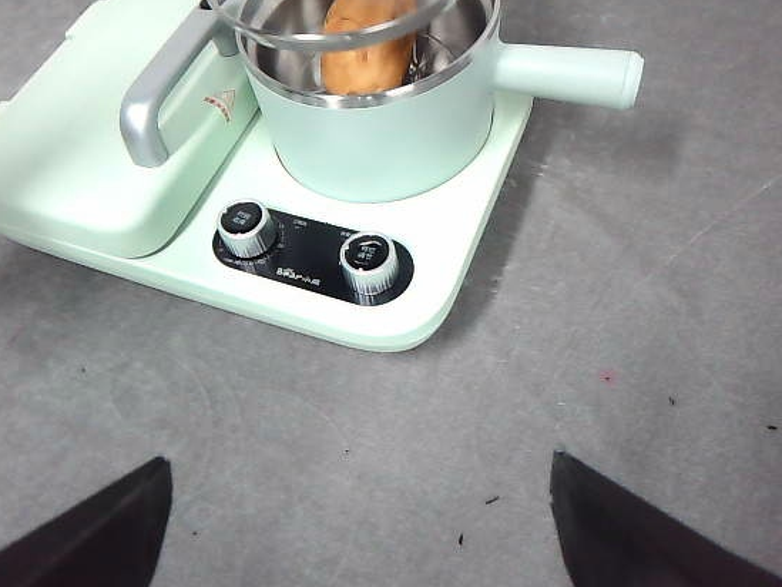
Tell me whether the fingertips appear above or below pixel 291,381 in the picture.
Below.

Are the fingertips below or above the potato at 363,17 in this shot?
Below.

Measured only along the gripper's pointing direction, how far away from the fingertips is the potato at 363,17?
Approximately 317 millimeters.

